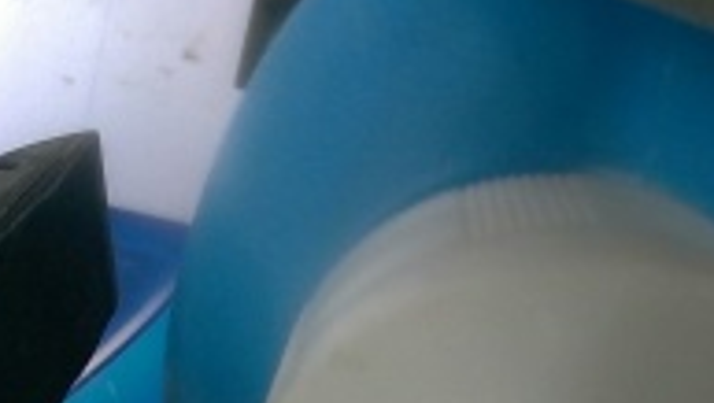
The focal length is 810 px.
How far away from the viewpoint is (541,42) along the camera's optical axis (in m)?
0.065

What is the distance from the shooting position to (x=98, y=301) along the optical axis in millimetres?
99

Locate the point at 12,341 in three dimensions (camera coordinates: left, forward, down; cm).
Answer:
(3.3, 8.0, 1.3)

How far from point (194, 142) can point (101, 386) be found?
148 millimetres

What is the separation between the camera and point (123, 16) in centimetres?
35.5

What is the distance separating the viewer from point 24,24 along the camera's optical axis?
1.177 ft

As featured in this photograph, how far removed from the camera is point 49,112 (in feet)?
1.217

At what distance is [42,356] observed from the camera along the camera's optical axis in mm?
87

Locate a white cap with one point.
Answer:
(575, 393)

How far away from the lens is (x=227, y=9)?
352mm

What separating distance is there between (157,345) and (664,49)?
0.239 metres

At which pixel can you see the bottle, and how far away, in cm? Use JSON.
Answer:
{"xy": [519, 75], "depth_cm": 6.5}

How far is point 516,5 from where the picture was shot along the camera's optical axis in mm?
65

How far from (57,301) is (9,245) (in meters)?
0.012

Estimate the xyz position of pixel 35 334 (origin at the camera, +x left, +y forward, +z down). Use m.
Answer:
(0.033, 0.085, 0.013)
